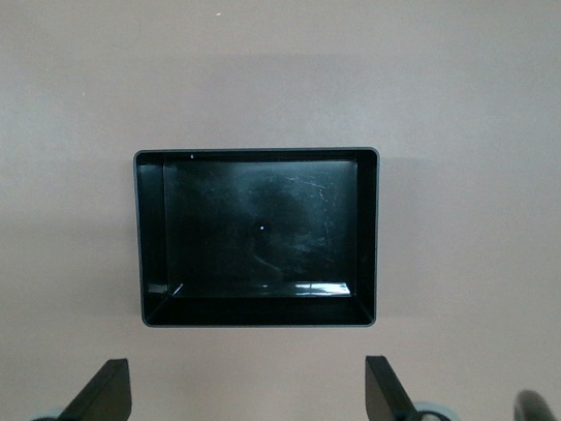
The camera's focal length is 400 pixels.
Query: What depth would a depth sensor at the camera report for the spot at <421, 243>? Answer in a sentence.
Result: The camera sees the spot at <421, 243> at a depth of 24.7in.
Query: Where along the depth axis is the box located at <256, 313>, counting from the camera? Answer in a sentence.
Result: The box located at <256, 313> has a depth from the camera of 22.8in.
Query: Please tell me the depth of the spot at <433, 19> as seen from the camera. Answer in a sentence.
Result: The camera is separated from the spot at <433, 19> by 23.4in.
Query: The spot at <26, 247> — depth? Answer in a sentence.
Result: The distance between the lens and the spot at <26, 247> is 25.3in.
